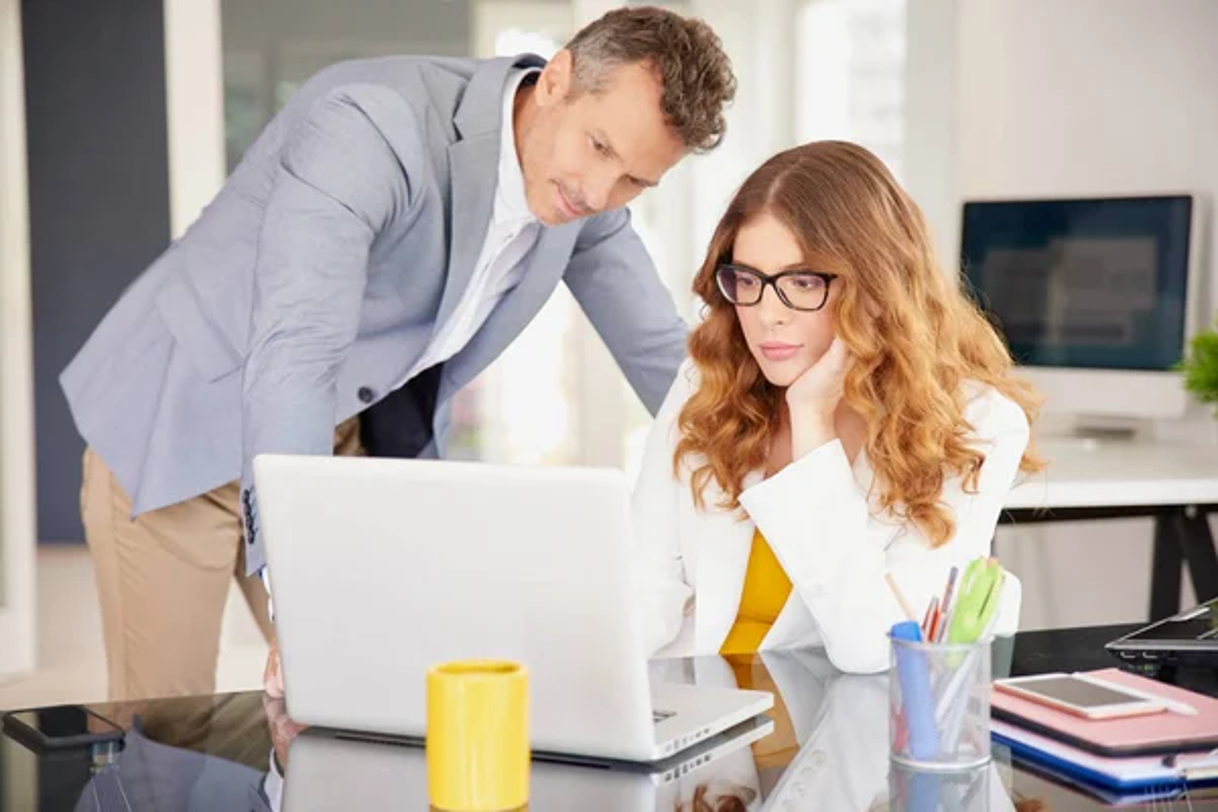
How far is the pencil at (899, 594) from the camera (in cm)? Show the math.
Opposite edges: (887, 572), (912, 620)
True span parallel to the image plane ~ 5.9 cm
Span in pixels = sqrt((912 - 887)**2 + (620 - 572)**2) = 54 px
Focal length ~ 1530 px
Depth = focal length * true span / span in pixels = 1530 * 5.9 / 54 = 167.2 cm
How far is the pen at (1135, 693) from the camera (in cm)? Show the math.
Opposite edges: (1073, 674), (1197, 713)
True span parallel to the image plane ~ 11.2 cm
Span in pixels = sqrt((1197 - 1073)**2 + (713 - 674)**2) = 130 px
Depth = focal length * true span / span in pixels = 1530 * 11.2 / 130 = 131.8 cm
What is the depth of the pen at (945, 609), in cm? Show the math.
Opposite edges: (958, 568), (934, 642)
True span parallel to the image plane ~ 6.1 cm
Span in pixels = sqrt((958 - 934)**2 + (642 - 568)**2) = 78 px
Depth = focal length * true span / span in pixels = 1530 * 6.1 / 78 = 119.7 cm
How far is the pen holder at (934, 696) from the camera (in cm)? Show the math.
Opposite edges: (940, 643), (940, 768)
True span parallel to the image plane ~ 9.5 cm
Span in pixels = 768 - 643 = 125 px
Depth = focal length * true span / span in pixels = 1530 * 9.5 / 125 = 116.3 cm
